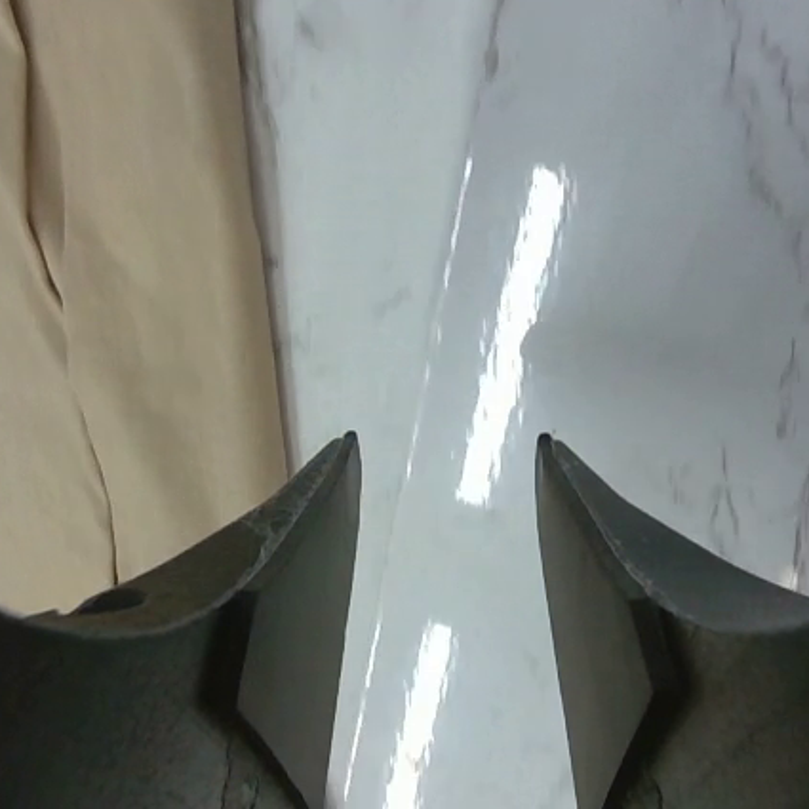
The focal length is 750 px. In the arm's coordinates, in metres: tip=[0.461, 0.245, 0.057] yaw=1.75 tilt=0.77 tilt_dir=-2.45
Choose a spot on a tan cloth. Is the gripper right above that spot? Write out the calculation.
Tan cloth: at (59, 305)
Spot straight below the gripper: (521, 403)
Gap right in the picture: about -0.167 m
Gap up in the picture: about 0.016 m
Picture right, in the arm's axes = (cos(yaw), sin(yaw)) = (cos(1.75), sin(1.75)) = (-0.178, 0.984)
Picture up, in the arm's axes = (-sin(yaw), cos(yaw)) = (-0.984, -0.178)
Move = gap right * picture right + gap up * picture up = -0.167 * (-0.178, 0.984) + 0.016 * (-0.984, -0.178) = (0.014, -0.167) m
New position = tip + move = (0.461, 0.245) + (0.014, -0.167) = (0.475, 0.078) m
Length of the move = sqrt(0.014^2 + (-0.167)^2) = 0.168 m
Lined up (within 0.02 m)? 0.168 >= 0.02, so no
